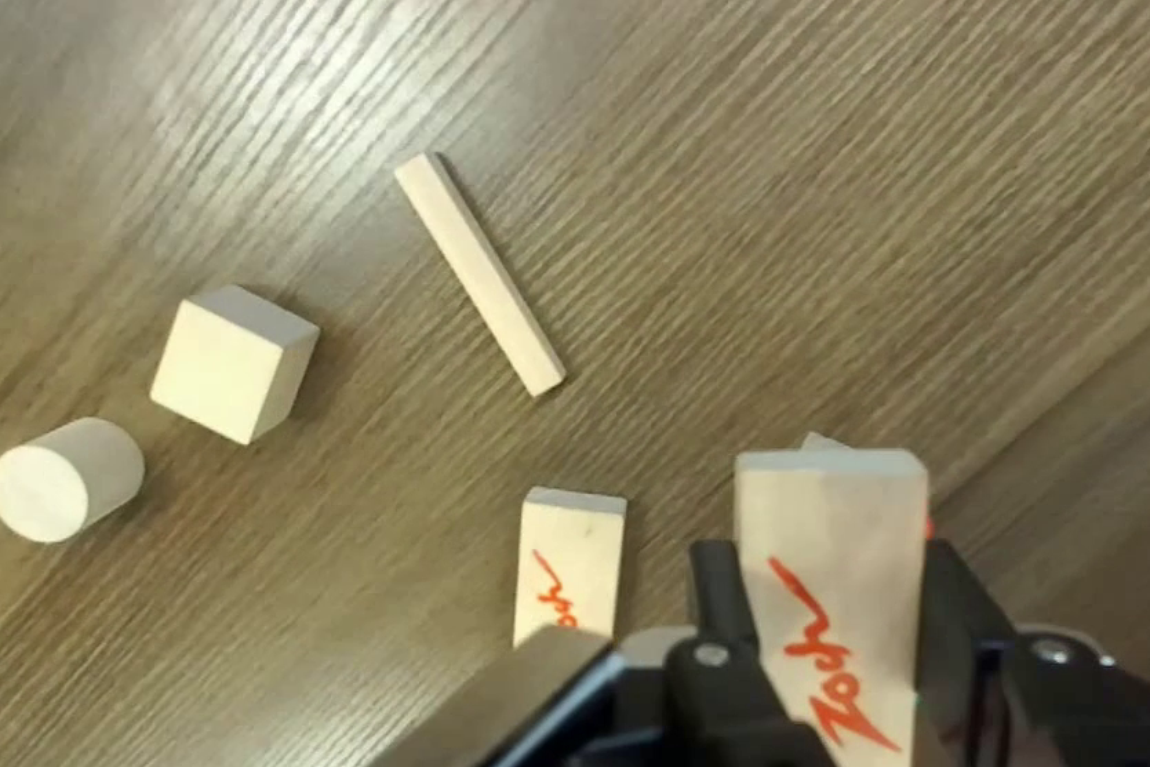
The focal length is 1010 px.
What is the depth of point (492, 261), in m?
0.27
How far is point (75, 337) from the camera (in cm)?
29.5
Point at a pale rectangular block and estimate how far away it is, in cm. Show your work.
Pixel: (572, 523)
Edge pixels: (518, 564), (619, 574)
Span in pixels = sqrt((619 - 518)^2 + (574 - 564)^2) = 101 px
Actual span ≈ 2.9 cm
Distance = focal length * actual span / span in pixels = 1010 * 2.9 / 101 = 29.0 cm
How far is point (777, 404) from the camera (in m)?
0.28
